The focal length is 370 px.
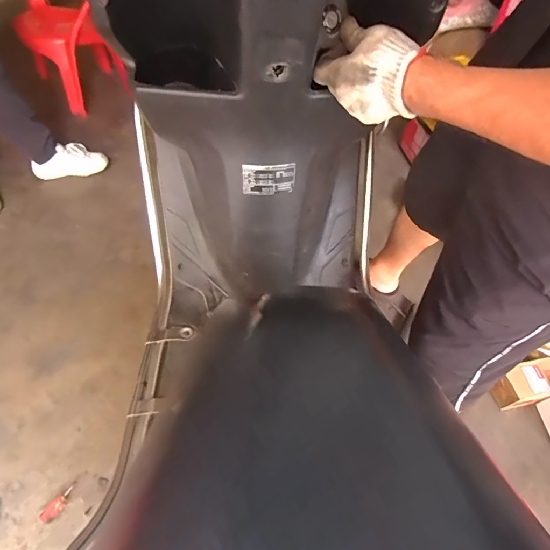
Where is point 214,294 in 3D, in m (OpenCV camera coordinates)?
(-0.128, 0.042, 0.785)

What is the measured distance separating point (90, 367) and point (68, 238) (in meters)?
0.532

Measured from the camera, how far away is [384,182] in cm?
151.5

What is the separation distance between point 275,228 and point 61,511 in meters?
0.756

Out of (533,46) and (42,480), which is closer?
(533,46)

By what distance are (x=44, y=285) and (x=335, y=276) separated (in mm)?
941

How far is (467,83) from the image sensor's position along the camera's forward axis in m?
0.341

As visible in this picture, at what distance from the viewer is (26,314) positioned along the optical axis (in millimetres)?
1069

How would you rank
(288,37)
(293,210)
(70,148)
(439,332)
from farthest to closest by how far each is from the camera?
(70,148) > (293,210) > (439,332) > (288,37)

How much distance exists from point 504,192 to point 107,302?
1.103 m

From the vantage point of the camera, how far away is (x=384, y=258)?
1020 mm

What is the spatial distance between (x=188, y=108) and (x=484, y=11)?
1.666 metres

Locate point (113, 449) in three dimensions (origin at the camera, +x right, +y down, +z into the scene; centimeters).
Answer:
(-38.6, 41.8, 88.4)

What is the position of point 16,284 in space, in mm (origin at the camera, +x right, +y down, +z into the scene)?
(-833, 30, 1192)

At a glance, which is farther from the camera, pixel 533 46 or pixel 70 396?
pixel 70 396

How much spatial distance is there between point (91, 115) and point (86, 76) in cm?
16.6

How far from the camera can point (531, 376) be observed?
3.208 ft

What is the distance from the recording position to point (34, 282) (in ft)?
3.894

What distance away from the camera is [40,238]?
1.300m

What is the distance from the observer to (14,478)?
82.3 centimetres

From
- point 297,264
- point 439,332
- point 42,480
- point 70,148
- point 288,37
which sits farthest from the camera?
point 70,148

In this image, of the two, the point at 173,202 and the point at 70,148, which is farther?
the point at 70,148

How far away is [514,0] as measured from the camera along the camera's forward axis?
4.338 feet
